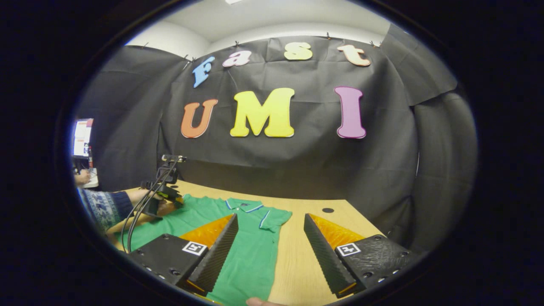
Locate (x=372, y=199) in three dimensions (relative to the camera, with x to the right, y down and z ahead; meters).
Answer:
(0.525, 0.254, 0.541)

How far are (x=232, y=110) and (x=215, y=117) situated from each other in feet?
0.401

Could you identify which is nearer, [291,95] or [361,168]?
[361,168]

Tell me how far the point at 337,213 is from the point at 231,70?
3.791 feet

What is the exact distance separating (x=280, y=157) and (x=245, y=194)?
30.4cm

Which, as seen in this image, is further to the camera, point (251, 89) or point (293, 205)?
point (251, 89)

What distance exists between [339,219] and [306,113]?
0.561 meters

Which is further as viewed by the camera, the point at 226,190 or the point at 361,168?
the point at 226,190

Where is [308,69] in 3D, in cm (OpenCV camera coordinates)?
(21.3, -59.1, 64.1)

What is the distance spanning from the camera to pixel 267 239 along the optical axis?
334mm

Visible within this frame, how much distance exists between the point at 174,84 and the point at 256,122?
1.060 m

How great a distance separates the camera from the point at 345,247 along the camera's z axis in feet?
0.208

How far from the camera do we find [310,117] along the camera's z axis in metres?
0.619

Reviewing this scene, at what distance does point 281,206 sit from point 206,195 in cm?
39.0

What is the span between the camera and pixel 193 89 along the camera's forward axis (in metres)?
0.825

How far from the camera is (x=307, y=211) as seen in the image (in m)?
0.534

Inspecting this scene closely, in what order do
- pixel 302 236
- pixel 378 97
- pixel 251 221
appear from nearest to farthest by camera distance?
pixel 302 236 < pixel 251 221 < pixel 378 97

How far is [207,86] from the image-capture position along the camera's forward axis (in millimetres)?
798

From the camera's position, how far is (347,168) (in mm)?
596

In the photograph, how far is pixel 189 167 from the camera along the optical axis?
2.537ft

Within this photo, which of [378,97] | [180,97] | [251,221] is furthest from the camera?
[180,97]

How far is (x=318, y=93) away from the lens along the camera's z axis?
0.616m

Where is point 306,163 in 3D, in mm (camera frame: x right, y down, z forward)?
(161, 36, 634)
